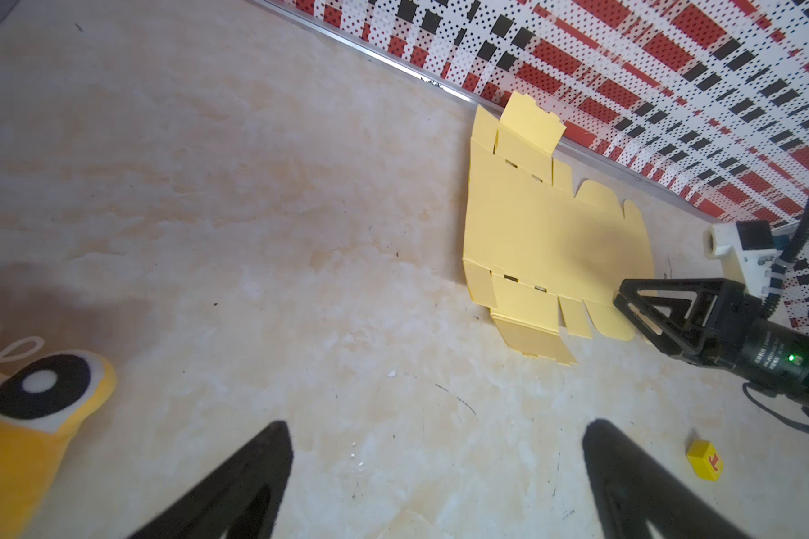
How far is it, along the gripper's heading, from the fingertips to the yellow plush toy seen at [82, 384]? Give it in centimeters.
5.1cm.
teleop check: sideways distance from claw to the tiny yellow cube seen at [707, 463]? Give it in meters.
0.319m to the right.
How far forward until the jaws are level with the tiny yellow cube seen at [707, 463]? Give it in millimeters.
158mm.
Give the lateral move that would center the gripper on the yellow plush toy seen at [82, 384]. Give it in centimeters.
17.5cm to the left.
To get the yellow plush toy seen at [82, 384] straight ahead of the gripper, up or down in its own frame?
Down.
